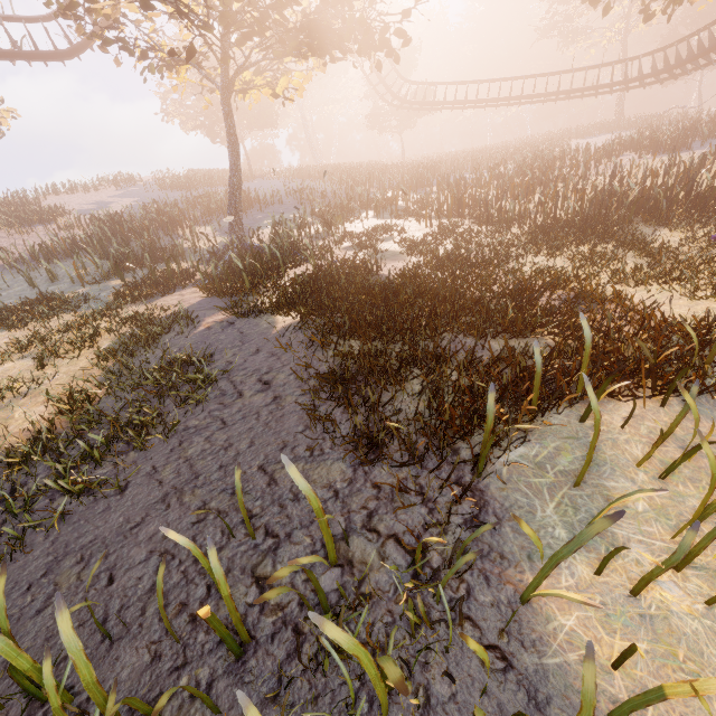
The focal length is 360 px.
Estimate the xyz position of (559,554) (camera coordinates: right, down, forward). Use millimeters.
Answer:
(1272, 1237, 2256)

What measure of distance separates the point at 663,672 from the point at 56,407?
27.5 ft

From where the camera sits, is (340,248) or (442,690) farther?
(340,248)

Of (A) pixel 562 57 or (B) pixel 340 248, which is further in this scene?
(A) pixel 562 57

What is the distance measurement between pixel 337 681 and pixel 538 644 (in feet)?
4.50

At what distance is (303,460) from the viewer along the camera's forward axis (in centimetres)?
416

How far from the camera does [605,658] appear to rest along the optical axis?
2.38m

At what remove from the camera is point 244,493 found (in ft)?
12.6

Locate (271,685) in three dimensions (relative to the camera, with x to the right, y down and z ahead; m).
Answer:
(-0.56, 2.12, 2.32)

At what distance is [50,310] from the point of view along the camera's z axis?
11.0 metres

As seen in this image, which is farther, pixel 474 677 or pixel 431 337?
pixel 431 337

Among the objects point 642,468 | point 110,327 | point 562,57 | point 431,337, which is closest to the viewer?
point 642,468

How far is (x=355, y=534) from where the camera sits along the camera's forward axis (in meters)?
3.21

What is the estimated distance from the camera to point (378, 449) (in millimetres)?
4125

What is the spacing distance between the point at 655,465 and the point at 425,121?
272 ft

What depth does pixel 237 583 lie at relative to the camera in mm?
2971

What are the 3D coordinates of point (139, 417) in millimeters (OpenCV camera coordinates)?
(-3017, 825, 4938)

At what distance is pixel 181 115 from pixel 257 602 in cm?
5949

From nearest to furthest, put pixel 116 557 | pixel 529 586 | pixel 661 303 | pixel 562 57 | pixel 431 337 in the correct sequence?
pixel 529 586 → pixel 116 557 → pixel 431 337 → pixel 661 303 → pixel 562 57

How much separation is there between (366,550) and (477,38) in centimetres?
9969

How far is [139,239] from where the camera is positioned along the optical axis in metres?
17.4

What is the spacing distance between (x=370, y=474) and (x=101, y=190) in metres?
46.7

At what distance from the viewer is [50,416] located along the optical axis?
6.03m
